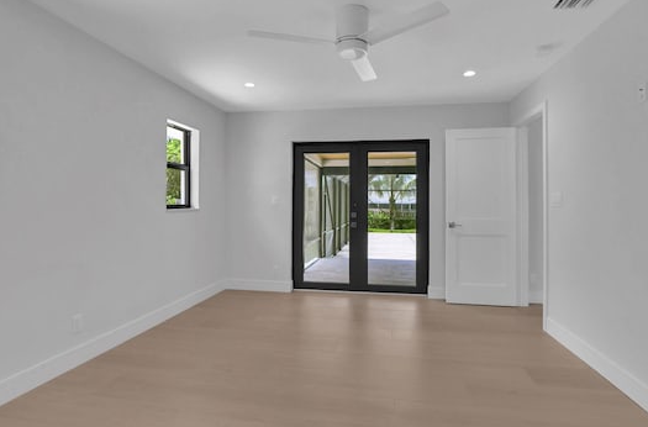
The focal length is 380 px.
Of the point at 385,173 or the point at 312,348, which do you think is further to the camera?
the point at 385,173

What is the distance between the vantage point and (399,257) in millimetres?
4999

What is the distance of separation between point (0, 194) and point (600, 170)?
380cm

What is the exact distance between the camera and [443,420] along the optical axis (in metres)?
2.11

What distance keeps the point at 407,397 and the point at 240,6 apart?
8.57ft

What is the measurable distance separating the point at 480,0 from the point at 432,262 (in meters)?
3.19

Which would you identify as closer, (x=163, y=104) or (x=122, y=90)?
(x=122, y=90)

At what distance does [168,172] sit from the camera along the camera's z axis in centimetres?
419

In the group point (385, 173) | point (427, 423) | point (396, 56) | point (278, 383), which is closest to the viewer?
point (427, 423)

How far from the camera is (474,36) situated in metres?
2.70

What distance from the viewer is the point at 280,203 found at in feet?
16.7

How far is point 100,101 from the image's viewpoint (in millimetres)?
2960

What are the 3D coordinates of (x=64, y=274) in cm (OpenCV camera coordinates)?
(-179, 42, 271)

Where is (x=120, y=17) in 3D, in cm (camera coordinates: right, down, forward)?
(-136, -131, 252)

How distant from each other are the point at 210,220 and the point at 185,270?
770mm

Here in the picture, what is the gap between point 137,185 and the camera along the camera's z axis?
3461 mm

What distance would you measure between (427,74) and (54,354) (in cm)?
370

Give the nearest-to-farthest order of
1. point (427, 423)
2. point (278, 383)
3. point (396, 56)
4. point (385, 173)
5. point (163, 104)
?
point (427, 423) → point (278, 383) → point (396, 56) → point (163, 104) → point (385, 173)

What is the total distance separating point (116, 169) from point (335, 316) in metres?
2.45

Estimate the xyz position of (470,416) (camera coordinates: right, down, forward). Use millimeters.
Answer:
(815, 1120, 2148)

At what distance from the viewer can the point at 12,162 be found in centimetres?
230

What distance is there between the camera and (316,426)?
6.78 ft
